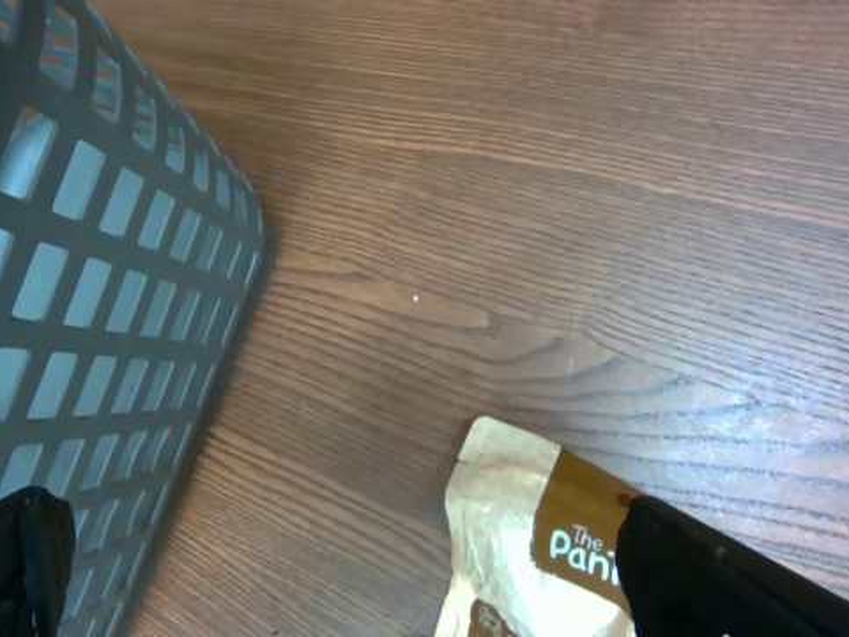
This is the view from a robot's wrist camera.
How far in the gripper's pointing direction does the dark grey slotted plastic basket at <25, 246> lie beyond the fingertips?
9.7 cm.
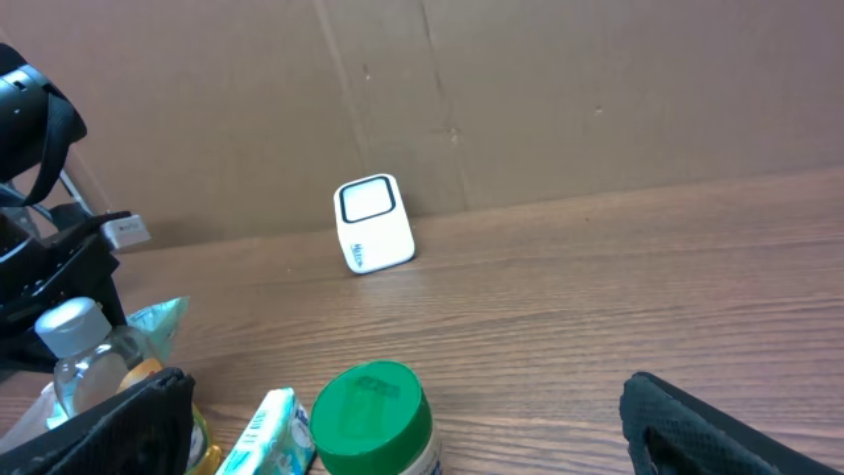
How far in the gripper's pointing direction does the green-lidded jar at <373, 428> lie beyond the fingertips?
8.8 cm.
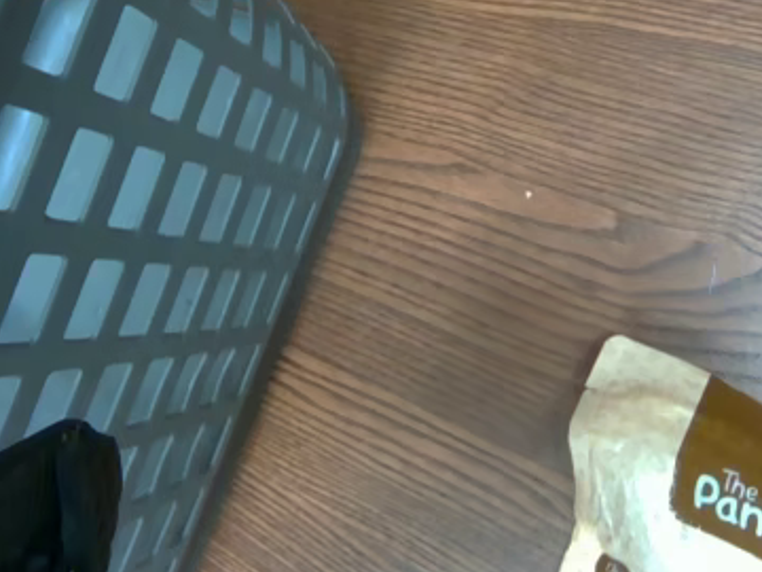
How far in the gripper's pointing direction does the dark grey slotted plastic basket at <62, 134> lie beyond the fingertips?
9.7 cm.
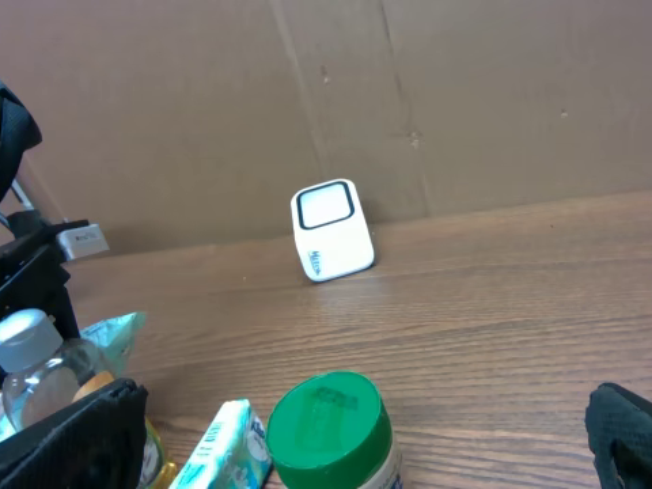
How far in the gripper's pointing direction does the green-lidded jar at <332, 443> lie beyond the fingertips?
8.6 cm.
